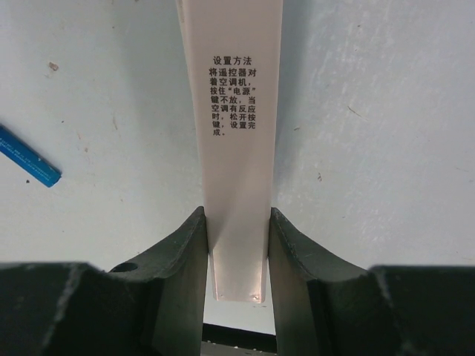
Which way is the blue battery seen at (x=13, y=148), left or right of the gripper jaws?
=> My answer: left.
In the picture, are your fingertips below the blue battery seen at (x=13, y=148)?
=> Yes.
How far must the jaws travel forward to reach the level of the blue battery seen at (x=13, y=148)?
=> Roughly 1.4 in ahead of the tips.
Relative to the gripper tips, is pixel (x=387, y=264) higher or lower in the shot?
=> Pixel (x=387, y=264) is lower in the shot.
